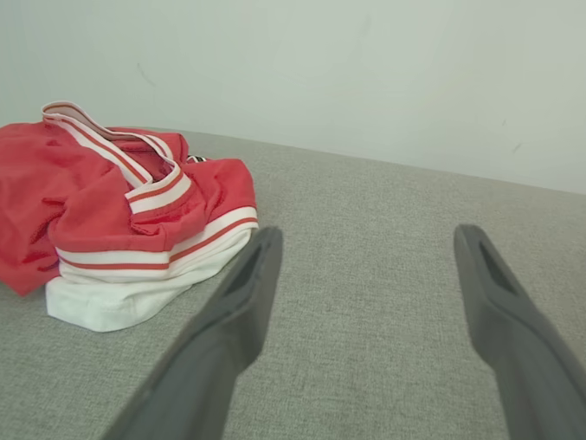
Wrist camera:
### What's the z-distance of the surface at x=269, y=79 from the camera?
65.1 cm.

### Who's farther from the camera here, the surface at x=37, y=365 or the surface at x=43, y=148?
The surface at x=43, y=148.

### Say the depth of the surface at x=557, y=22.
53.7 cm.

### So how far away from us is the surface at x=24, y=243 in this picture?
26.8 cm.

